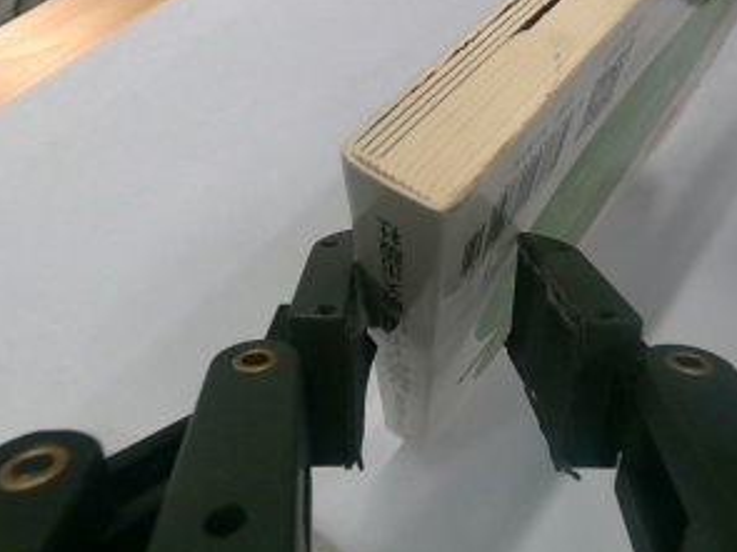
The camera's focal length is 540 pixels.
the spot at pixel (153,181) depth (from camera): 261mm
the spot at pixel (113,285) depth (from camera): 234mm
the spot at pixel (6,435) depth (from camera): 206mm
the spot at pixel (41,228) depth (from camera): 253mm
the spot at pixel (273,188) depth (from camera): 253mm
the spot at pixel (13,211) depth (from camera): 259mm
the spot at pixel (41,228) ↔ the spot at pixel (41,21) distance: 189mm
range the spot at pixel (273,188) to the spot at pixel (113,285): 79mm
